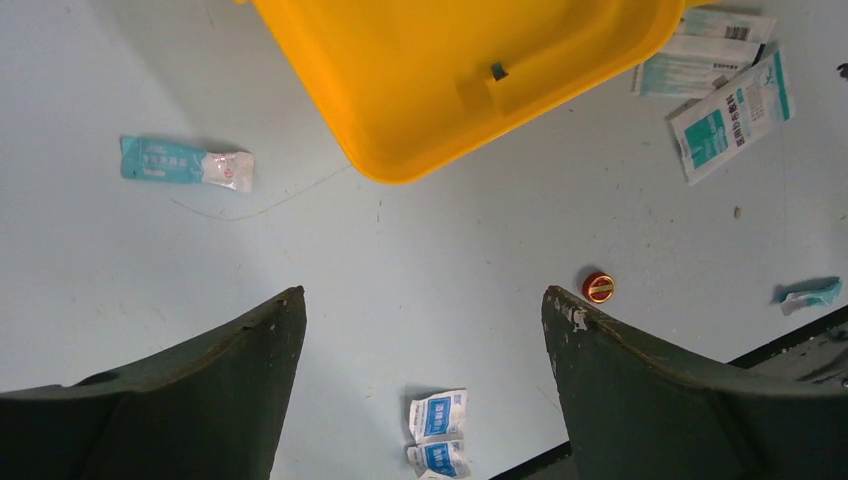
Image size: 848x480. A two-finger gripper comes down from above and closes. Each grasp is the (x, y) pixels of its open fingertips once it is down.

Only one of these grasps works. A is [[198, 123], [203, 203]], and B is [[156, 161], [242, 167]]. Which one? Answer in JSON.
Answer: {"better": "A", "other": "slips"}

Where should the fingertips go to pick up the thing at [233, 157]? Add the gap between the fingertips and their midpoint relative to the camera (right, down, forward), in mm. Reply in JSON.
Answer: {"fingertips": [[198, 200], [200, 129]], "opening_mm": 43, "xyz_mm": [-138, -45, 259]}

